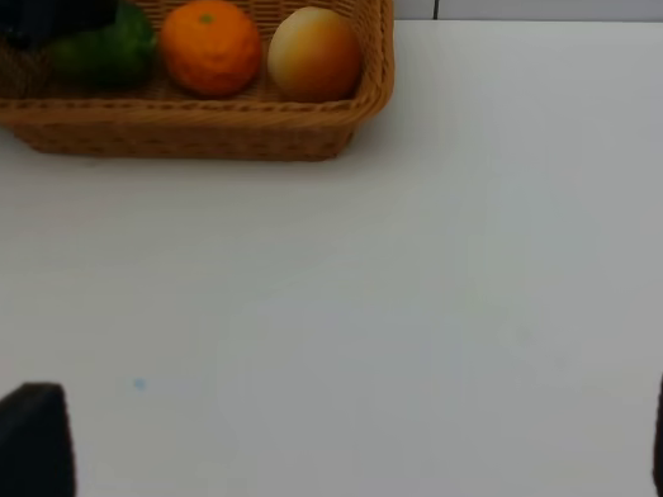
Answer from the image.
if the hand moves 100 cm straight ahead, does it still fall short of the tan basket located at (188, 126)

No.

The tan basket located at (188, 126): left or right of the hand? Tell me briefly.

Looks like left.

